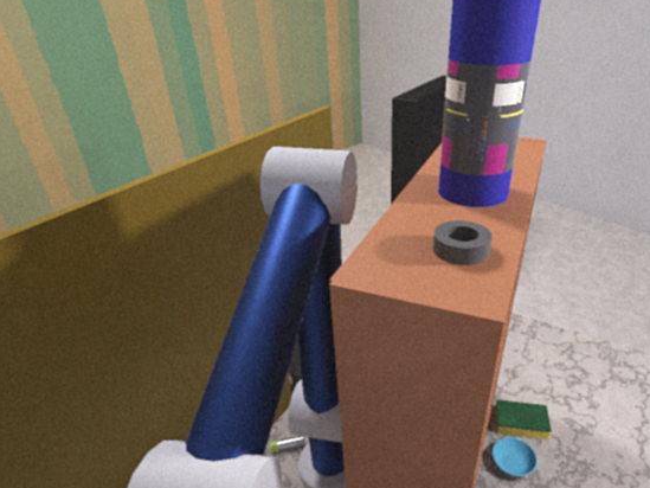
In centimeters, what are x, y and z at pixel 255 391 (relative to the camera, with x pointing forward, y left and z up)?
(45.0, 6.8, -14.6)

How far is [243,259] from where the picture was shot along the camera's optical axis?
121.0cm

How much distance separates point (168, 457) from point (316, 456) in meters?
0.489

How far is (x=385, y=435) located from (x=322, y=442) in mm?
362

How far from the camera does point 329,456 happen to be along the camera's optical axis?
83.0 centimetres

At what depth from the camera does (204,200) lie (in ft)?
3.480

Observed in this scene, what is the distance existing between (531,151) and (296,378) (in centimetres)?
62.4

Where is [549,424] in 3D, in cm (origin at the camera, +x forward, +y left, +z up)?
(91.5, -48.7, -39.0)

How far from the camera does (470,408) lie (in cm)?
41.1

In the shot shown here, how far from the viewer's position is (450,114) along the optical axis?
51.1cm

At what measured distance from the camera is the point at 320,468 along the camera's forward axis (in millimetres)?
856

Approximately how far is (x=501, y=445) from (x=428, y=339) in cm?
67.0

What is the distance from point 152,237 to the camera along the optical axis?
0.970 metres

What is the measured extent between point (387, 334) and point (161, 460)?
9.14 inches

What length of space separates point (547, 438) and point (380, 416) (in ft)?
2.144

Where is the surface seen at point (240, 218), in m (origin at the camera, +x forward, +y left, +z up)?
(1.169, 0.203, 0.060)

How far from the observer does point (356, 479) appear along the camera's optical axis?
55.5 cm

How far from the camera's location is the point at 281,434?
1001mm
